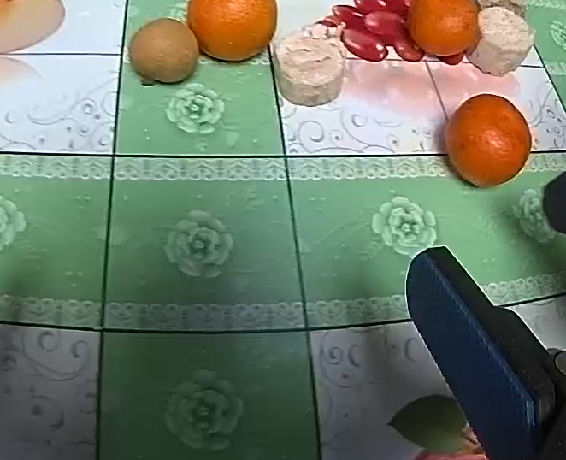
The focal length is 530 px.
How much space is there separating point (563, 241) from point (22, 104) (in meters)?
0.212

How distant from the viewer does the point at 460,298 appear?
0.327ft

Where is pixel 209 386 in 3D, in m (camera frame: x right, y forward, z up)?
(-0.019, 0.144, -0.045)

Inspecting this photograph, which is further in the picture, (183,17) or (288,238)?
(183,17)

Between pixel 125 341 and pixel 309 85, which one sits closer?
pixel 125 341

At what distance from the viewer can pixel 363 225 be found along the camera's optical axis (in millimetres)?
176

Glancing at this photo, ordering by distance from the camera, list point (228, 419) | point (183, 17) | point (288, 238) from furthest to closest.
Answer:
point (183, 17), point (288, 238), point (228, 419)

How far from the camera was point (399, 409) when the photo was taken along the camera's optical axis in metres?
0.149

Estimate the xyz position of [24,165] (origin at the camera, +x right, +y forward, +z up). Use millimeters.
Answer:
(-87, 162, 20)

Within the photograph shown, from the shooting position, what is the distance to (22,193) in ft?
0.519

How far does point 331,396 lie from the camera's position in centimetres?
14.8

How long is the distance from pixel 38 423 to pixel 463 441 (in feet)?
0.399

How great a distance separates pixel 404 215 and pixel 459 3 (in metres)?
0.093

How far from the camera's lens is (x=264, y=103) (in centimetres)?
19.0

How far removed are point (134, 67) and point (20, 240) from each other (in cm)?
7.4

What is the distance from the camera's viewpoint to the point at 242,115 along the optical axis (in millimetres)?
187

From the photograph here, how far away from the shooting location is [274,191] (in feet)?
0.577

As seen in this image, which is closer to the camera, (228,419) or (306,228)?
(228,419)

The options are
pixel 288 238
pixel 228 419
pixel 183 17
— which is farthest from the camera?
pixel 183 17

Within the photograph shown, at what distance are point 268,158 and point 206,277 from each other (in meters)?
0.048

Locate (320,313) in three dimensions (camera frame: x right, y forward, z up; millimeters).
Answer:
(12, 160, -26)

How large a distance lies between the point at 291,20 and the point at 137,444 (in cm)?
17.3

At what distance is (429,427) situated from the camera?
14.8cm
